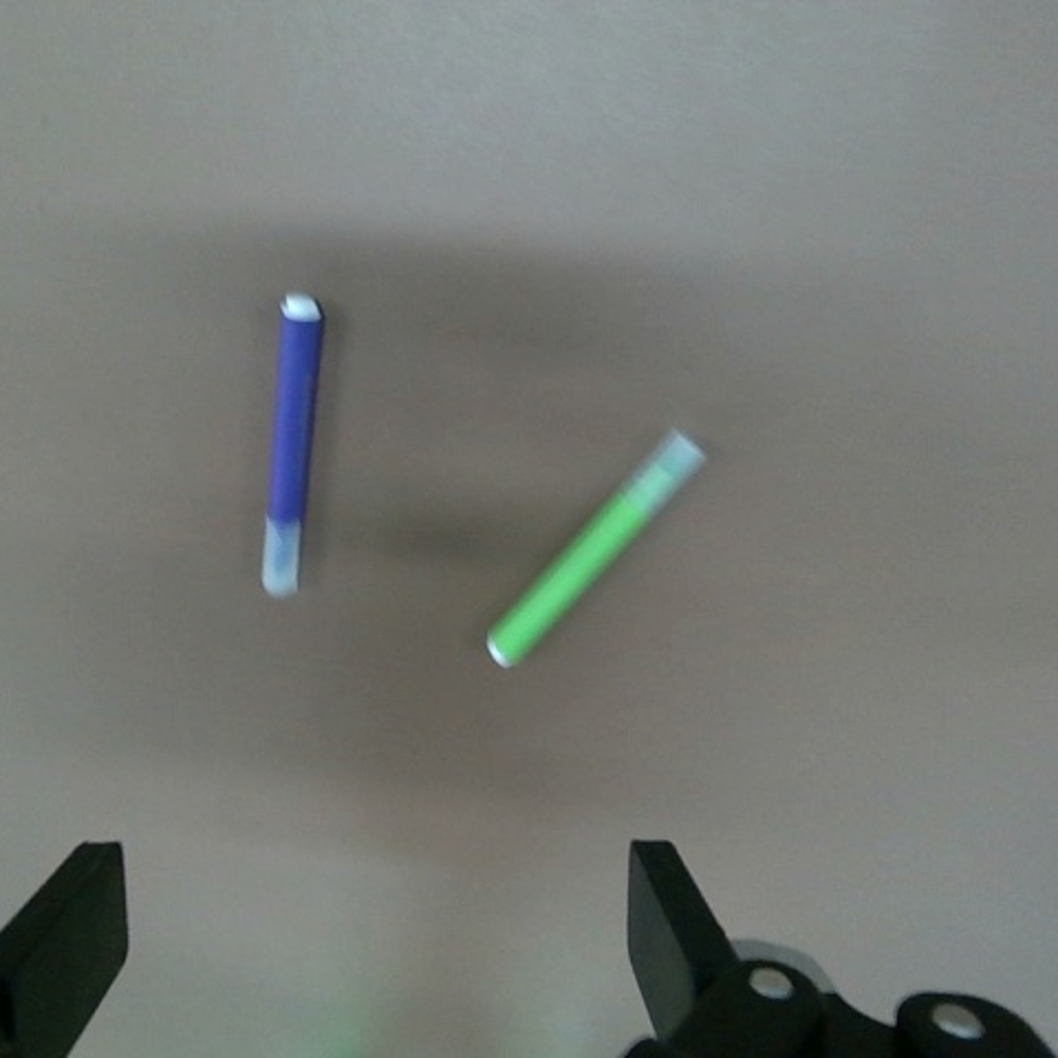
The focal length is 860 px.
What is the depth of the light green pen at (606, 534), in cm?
38.4
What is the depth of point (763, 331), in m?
0.332
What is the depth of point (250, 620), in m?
0.408
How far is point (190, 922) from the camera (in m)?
0.503
